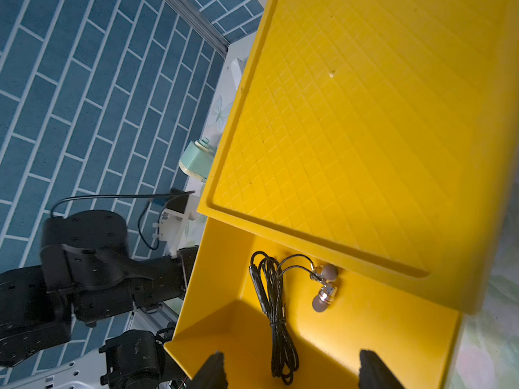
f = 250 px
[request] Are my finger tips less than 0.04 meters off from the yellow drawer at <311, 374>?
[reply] Nope.
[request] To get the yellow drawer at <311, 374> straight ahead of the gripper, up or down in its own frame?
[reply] Down.
